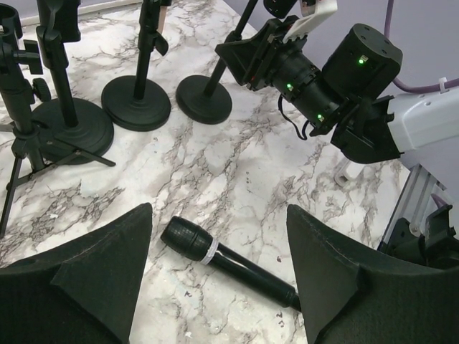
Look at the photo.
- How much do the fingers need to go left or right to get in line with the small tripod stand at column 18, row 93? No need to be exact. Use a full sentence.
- To line the gripper up with the small tripod stand at column 18, row 93, it needs to move 0.18 meters to the left.
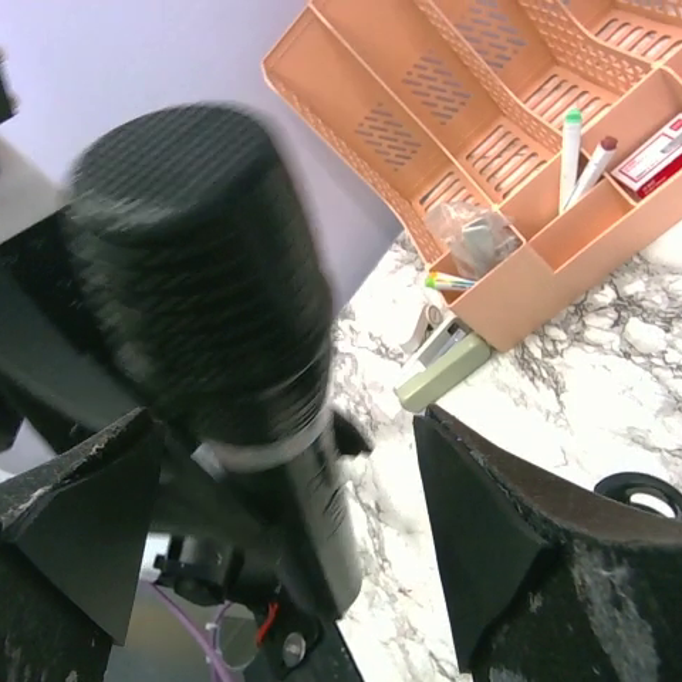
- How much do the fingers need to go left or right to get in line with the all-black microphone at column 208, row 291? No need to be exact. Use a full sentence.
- To line the gripper up with the all-black microphone at column 208, row 291, it needs to move 0.01 meters to the left.
